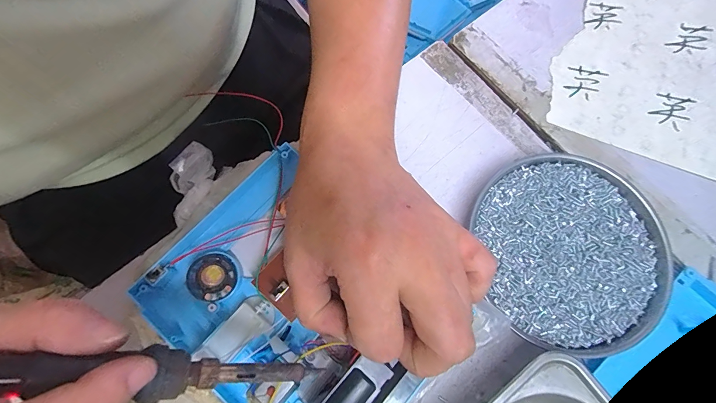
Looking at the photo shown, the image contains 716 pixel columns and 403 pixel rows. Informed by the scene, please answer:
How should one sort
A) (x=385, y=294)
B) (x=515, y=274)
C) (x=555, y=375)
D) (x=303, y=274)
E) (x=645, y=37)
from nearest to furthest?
(x=385, y=294), (x=303, y=274), (x=555, y=375), (x=515, y=274), (x=645, y=37)

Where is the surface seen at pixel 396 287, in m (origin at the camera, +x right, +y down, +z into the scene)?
(0.016, 0.036, 0.150)

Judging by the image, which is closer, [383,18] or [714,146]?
[383,18]

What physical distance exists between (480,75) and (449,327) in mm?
233

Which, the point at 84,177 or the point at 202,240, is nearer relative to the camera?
the point at 202,240

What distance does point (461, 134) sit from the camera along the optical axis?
28.9 cm

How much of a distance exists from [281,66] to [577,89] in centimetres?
26.9

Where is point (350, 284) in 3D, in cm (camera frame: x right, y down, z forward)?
(-0.3, 3.5, 15.0)

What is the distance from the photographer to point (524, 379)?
20.8 cm

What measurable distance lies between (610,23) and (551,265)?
0.752 feet

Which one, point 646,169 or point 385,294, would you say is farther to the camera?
point 646,169

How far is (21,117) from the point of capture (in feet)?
0.561

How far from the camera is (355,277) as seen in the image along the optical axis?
14.9 centimetres

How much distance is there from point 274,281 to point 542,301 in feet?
0.598

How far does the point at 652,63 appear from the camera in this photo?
0.989 ft

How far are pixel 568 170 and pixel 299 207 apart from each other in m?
0.204

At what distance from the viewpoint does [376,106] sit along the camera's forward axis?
207mm

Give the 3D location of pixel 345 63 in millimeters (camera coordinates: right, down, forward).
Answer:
(-7, -78, 201)

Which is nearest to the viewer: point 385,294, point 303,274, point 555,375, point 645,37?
point 385,294

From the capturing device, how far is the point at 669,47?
11.96 inches

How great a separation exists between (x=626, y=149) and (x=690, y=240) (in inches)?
3.16

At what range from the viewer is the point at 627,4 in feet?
1.037

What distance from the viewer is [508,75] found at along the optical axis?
0.979 ft
